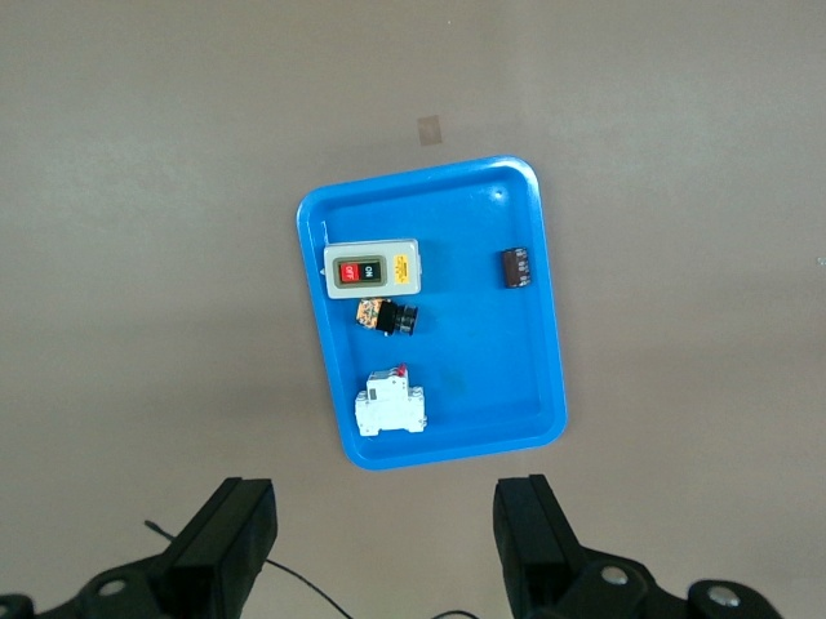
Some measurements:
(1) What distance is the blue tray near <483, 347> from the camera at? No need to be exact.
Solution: 59 centimetres
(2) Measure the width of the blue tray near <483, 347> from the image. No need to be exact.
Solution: 26 centimetres
